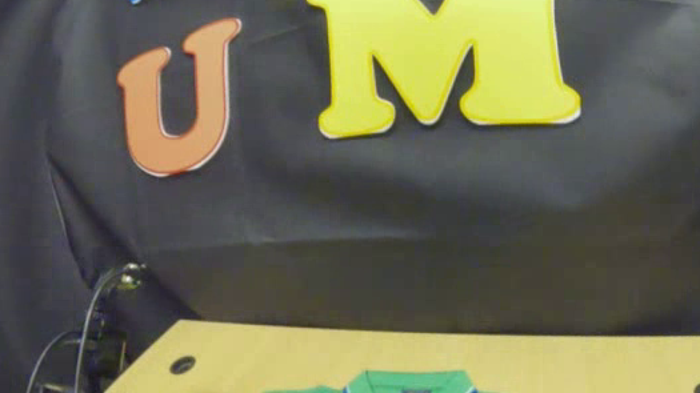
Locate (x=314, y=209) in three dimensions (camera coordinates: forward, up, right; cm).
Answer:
(64.0, -2.1, -5.4)

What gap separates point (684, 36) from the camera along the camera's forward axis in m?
0.38

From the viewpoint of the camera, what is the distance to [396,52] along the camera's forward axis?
21.26 inches

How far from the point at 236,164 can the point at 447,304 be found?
0.42 meters

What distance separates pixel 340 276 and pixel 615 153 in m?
0.45

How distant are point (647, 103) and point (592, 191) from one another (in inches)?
5.94

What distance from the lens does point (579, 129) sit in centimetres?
46.6

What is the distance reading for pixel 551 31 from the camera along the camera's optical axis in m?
0.46

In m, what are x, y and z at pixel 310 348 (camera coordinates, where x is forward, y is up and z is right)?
(0.660, -0.273, -0.075)

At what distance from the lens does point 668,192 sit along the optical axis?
0.43 meters

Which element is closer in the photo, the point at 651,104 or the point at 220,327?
the point at 651,104

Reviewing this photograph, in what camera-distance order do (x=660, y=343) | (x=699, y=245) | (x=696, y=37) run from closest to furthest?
(x=696, y=37), (x=699, y=245), (x=660, y=343)

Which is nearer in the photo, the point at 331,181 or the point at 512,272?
the point at 512,272

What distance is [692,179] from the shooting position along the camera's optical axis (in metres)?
0.41

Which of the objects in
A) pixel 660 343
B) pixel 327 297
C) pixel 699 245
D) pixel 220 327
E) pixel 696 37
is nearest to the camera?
pixel 696 37

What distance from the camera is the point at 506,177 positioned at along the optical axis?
0.52m

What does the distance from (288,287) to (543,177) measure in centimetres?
45.0

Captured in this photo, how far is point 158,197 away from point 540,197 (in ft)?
2.15

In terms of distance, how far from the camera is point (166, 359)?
716 mm

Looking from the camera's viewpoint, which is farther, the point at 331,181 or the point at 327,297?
the point at 327,297

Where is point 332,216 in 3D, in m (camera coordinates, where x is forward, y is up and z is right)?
(0.631, -0.032, -0.025)

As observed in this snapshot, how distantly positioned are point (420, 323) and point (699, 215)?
46.1cm

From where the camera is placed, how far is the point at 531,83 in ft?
1.57
